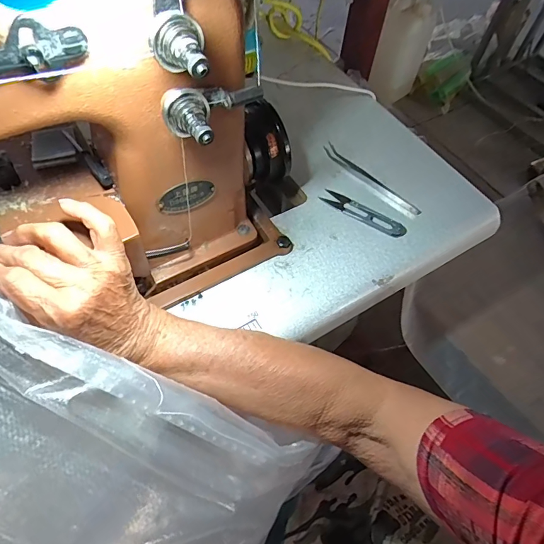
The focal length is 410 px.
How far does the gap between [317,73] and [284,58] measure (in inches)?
2.36

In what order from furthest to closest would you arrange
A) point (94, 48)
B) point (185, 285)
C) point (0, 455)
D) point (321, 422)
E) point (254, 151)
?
1. point (185, 285)
2. point (254, 151)
3. point (321, 422)
4. point (0, 455)
5. point (94, 48)

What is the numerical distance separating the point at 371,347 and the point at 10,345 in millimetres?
883

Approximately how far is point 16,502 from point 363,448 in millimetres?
257

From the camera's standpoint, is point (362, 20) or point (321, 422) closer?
point (321, 422)

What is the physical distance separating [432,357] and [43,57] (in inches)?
23.17

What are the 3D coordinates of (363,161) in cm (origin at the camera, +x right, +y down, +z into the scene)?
(11.8, -14.3, 52.1)

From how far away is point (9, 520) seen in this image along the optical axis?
26.5 centimetres

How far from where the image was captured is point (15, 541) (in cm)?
26.3

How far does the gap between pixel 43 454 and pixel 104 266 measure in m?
0.14

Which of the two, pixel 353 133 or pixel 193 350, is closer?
pixel 193 350

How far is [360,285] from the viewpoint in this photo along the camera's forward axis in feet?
1.41

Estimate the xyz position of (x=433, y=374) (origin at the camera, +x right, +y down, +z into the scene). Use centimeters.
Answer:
(24.1, 15.2, 60.3)

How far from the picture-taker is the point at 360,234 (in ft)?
1.52

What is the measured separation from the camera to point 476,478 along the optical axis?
25.6 cm

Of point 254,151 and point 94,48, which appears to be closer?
point 94,48

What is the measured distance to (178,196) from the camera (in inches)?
13.90

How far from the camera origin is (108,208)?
34.9 centimetres

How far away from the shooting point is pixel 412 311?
24.89 inches

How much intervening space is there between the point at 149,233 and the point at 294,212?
17.8 cm

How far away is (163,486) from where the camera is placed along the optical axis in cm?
30.1

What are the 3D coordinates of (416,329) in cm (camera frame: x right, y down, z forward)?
(22.4, 8.9, 62.8)

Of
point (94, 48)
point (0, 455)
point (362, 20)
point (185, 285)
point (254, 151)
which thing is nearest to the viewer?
point (94, 48)
